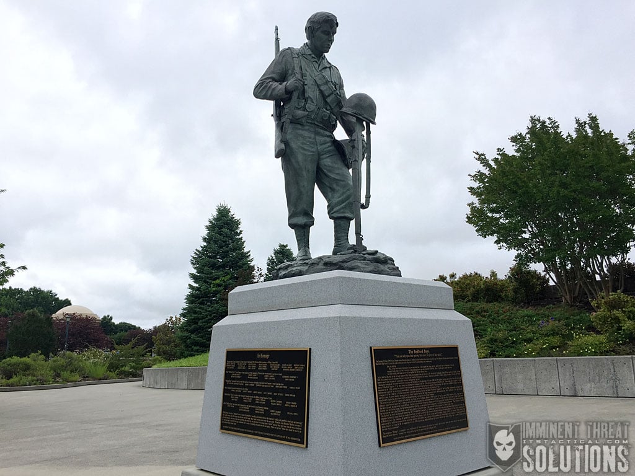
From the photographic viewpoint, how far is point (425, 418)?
3.71 metres

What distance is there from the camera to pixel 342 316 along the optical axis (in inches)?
138

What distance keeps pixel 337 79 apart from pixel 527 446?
4493 mm

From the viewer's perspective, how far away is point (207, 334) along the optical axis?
2453cm

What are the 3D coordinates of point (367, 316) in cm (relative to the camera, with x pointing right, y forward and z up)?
(39, 364, -61)

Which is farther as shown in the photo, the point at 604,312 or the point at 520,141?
the point at 520,141

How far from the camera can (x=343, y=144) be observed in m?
5.32

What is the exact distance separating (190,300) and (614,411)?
72.4 ft

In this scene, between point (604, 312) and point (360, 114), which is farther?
point (604, 312)

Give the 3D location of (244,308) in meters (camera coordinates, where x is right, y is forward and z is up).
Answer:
(-0.70, 4.50, -0.68)

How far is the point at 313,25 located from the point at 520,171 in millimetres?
12808

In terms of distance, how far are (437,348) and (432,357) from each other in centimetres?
12

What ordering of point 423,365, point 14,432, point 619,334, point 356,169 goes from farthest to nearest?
point 619,334, point 14,432, point 356,169, point 423,365

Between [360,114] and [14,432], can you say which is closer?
[360,114]

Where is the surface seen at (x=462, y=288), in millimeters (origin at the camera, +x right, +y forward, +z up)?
(5483, 17797, -1906)

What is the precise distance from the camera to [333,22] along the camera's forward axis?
5270mm

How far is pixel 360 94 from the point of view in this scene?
516 cm

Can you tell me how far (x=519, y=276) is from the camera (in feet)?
57.8

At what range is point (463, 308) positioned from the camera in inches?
621

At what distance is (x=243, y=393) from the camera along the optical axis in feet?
13.2

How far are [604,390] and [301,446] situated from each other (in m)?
7.73

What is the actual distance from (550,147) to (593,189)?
192cm

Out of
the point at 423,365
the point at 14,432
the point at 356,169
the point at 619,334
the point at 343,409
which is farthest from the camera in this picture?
the point at 619,334
